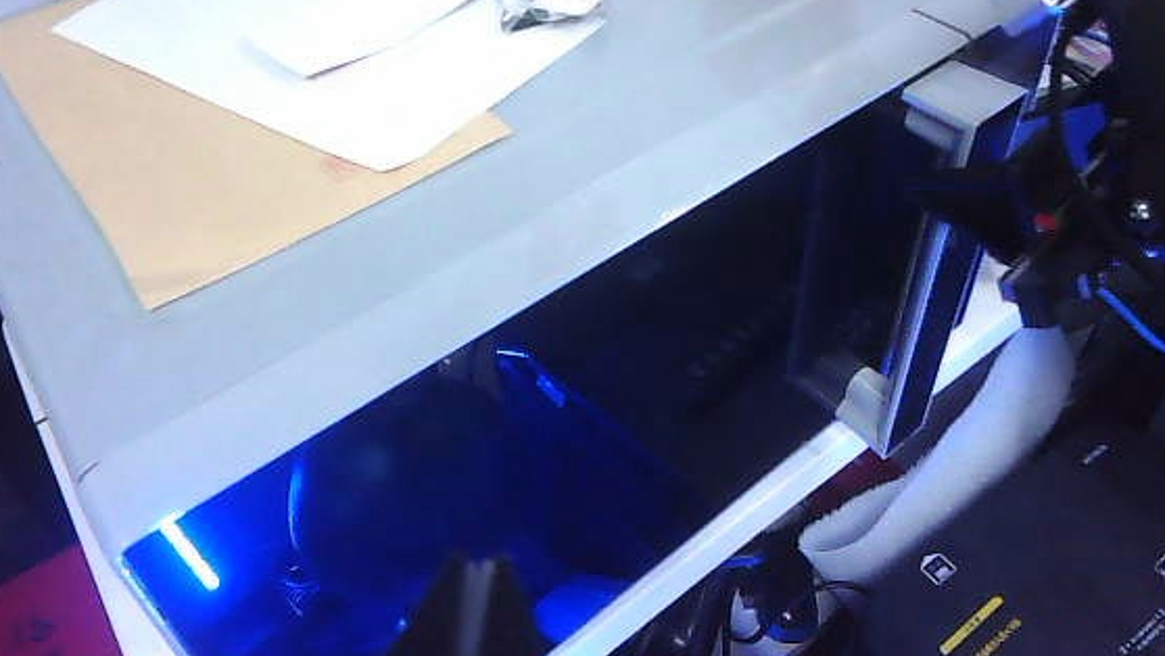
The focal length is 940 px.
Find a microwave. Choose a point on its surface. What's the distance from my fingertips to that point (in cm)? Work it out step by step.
Where the fingertips would meet: pixel (478, 572), depth ≈ 9.5 cm
Microwave: pixel (458, 326), depth ≈ 29.5 cm
Ahead = object depth - fingertip depth = 29.5 - 9.5 = 20.0 cm
Right of the fingertips ≈ -2.6 cm
Down from the fingertips ≈ 0.4 cm
Total distance = sqrt(ahead^2 + right^2 + down^2) = sqrt(20.0^2 + (-2.6)^2 + 0.4^2) = 20.2 cm
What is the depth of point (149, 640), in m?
0.52
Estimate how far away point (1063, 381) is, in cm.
81.4
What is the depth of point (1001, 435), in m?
0.79
